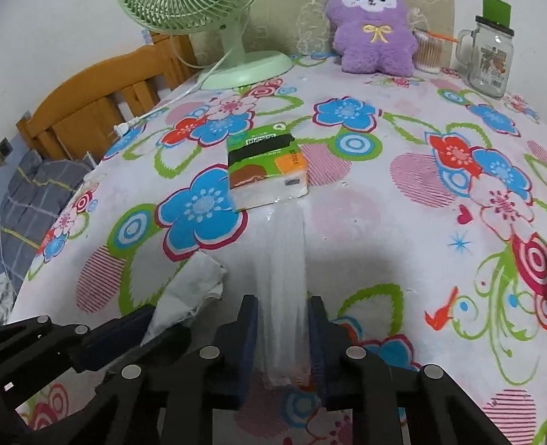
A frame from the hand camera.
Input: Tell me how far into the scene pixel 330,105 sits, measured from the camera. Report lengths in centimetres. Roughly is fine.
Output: 27 centimetres
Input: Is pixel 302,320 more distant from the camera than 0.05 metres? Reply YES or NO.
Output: YES
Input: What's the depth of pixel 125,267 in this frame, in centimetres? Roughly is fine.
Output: 17 centimetres
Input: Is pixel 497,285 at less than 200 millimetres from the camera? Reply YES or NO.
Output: YES
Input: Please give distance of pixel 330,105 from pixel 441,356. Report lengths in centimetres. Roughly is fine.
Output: 27 centimetres
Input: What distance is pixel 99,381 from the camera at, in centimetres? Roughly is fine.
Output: 11 centimetres
